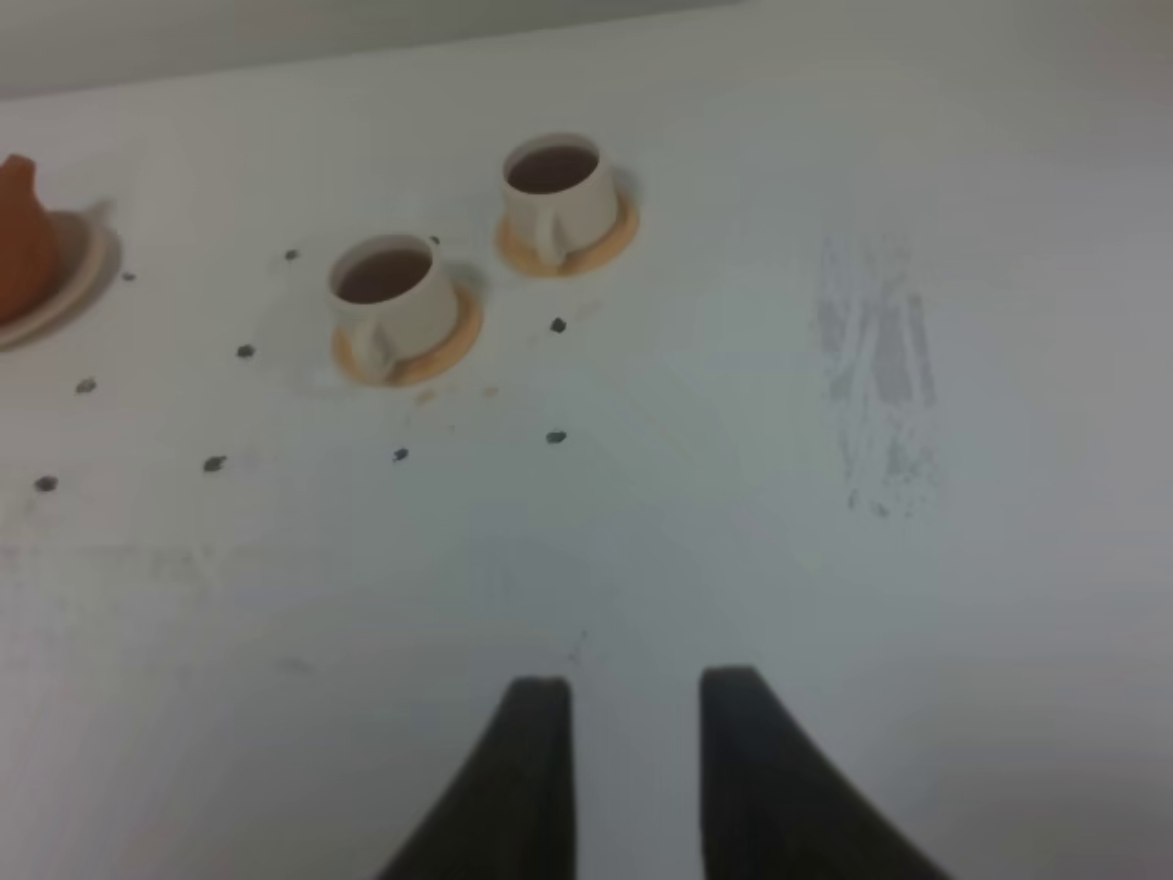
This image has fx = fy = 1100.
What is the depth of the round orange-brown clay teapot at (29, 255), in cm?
59.4
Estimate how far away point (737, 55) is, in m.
0.66
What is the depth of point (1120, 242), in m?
0.50
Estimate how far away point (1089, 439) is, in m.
0.43
